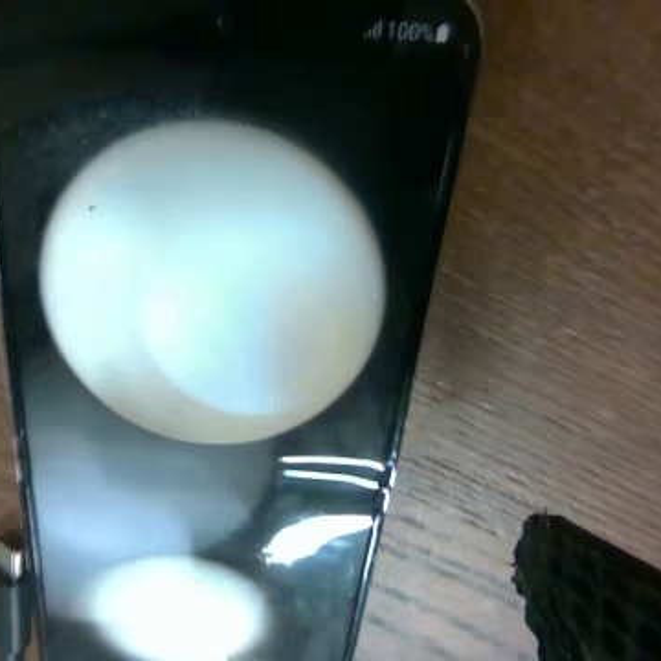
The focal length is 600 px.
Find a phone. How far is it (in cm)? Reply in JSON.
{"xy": [223, 134], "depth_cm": 8.9}
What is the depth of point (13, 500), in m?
0.126
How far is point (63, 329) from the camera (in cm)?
10.2
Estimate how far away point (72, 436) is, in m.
0.115
